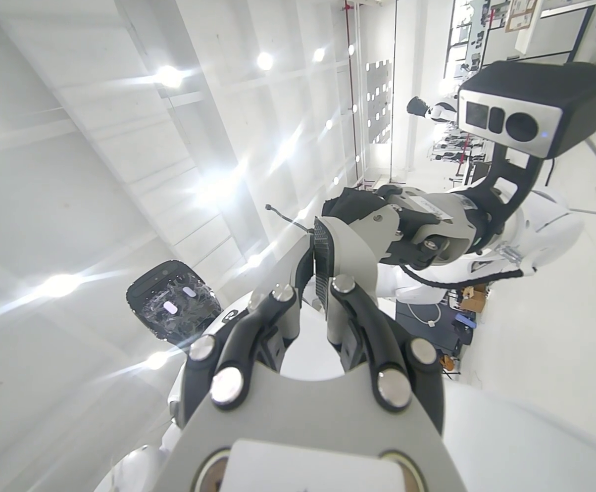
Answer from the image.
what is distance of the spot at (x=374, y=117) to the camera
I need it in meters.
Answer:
The spot at (x=374, y=117) sits about 6.341 m away.
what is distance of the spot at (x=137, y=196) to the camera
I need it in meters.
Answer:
The spot at (x=137, y=196) sits about 2.622 m away.
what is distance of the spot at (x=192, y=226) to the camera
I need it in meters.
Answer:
The spot at (x=192, y=226) sits about 3.374 m away.
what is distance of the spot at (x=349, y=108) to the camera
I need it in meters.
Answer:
The spot at (x=349, y=108) sits about 6.067 m away.
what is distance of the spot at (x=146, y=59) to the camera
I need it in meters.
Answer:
The spot at (x=146, y=59) sits about 2.409 m away.
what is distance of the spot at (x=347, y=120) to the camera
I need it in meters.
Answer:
The spot at (x=347, y=120) sits about 6.140 m away.
